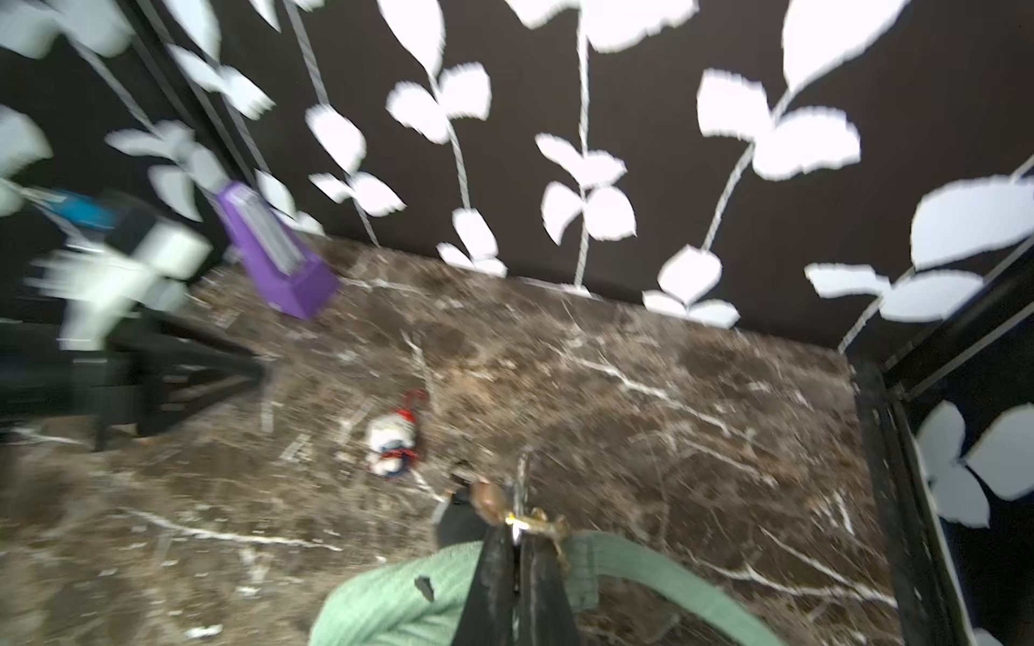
### Confirm or deny: the purple stand near (x=296, y=281) is wider than 0.06 m.
[A] Yes
[B] No
[A] Yes

### Looking at this photo, what's the depth of the purple stand near (x=296, y=281)?
[A] 0.593 m
[B] 1.285 m
[A] 0.593 m

